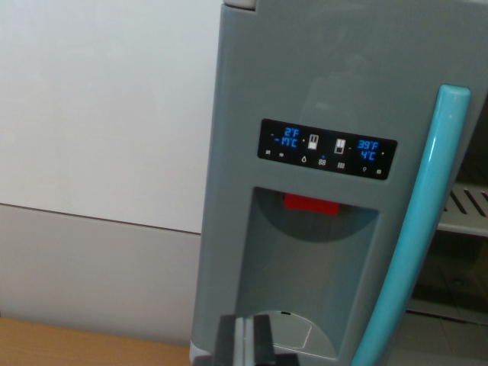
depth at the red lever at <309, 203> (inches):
13
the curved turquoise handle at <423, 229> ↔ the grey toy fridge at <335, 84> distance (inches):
4
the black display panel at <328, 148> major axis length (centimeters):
8
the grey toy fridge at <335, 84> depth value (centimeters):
27
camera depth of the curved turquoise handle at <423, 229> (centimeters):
29
